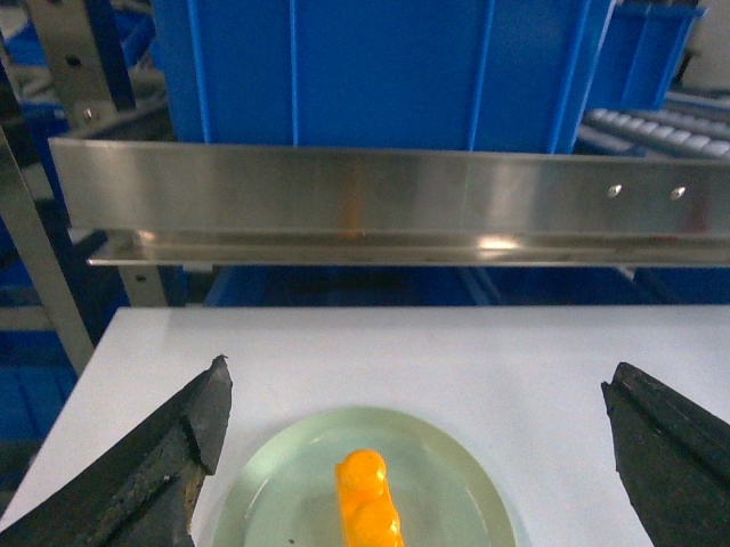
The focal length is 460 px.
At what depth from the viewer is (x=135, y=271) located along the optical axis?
1.691 ft

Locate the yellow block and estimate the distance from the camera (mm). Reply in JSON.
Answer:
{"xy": [367, 500], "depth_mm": 256}

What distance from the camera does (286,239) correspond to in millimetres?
397

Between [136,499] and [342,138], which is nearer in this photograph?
[136,499]

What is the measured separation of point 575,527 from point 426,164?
27.8cm

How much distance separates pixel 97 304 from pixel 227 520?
38.8cm

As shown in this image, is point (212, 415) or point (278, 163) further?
point (278, 163)

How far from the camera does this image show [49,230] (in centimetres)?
47.3

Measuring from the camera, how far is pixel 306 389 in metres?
0.387

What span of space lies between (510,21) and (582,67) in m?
0.067

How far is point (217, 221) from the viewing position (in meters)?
0.375

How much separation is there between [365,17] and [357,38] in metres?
0.014

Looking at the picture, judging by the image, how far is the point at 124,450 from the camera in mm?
73

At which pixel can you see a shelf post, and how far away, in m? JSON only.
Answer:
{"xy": [51, 261], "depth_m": 0.489}

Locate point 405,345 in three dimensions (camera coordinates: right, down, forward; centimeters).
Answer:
(2.9, 6.0, 43.8)

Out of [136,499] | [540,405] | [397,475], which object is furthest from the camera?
[540,405]

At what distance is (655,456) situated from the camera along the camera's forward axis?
85mm

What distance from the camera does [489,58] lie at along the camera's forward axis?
332mm

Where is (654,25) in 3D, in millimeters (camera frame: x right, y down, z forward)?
(481, -445, 791)
